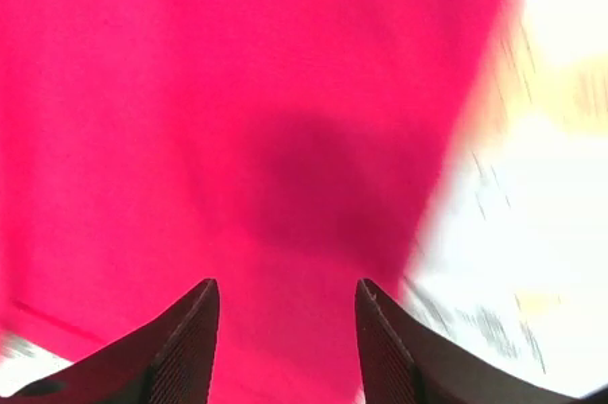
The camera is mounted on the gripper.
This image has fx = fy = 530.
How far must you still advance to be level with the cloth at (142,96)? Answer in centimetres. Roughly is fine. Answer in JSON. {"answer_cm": 6}
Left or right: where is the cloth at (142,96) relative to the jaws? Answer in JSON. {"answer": "left"}
